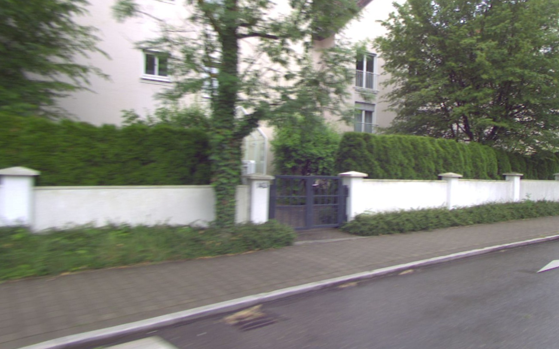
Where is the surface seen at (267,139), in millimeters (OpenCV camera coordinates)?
(-361, -1113, 14080)

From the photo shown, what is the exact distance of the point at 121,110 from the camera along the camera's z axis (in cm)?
1419

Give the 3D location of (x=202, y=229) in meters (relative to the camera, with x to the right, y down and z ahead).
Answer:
(-1.43, 1.01, 8.24)

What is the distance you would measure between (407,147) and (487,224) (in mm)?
2972

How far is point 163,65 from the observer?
6.48 meters

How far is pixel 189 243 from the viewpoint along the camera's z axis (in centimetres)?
727

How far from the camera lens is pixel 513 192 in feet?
47.1

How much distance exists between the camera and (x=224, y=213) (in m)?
7.81

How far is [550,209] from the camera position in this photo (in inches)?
552

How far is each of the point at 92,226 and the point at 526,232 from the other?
31.0 ft

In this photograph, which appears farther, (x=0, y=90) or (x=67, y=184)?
(x=0, y=90)

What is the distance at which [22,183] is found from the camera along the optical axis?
676 centimetres

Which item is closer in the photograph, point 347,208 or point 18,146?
point 18,146

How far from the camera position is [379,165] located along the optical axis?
434 inches

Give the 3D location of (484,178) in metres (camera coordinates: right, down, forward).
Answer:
(6.64, 0.12, 13.23)

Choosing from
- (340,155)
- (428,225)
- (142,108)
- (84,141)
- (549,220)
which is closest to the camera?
(84,141)

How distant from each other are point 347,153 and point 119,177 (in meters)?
5.51

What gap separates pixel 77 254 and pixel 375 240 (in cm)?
530

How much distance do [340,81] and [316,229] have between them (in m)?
3.41

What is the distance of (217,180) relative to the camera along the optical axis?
779 cm

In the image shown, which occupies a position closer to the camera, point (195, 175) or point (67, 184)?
point (67, 184)

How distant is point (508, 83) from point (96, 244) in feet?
48.8

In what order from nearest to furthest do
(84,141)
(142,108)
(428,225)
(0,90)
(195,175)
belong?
1. (84,141)
2. (195,175)
3. (0,90)
4. (428,225)
5. (142,108)
